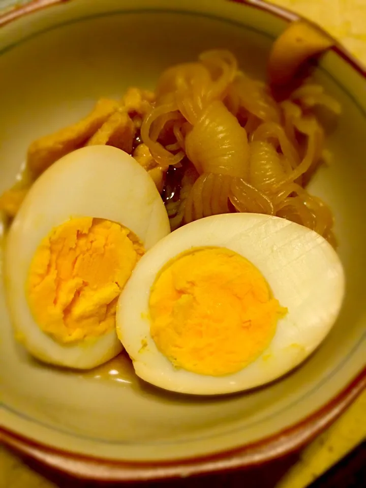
closest between the second hard-boiled egg half located at [229, 303] and the brown simmered meat located at [68, 138] = the second hard-boiled egg half
the yellow egg yolk located at [212, 311] z-depth = 14.0 cm
distance the white egg white located at [285, 277] to the spot at [300, 234] = 1.2 cm
range offset the spot at [221, 45] behind the spot at [300, 234] = 2.9 cm
depth at the white egg white located at [285, 277] = 14.0 cm
3D dist the brown simmered meat located at [68, 138] to the second hard-boiled egg half located at [229, 303] = 6.3 cm
distance camera to the spot at [227, 71] = 16.5 cm
camera range to the spot at [94, 254] = 14.5 cm
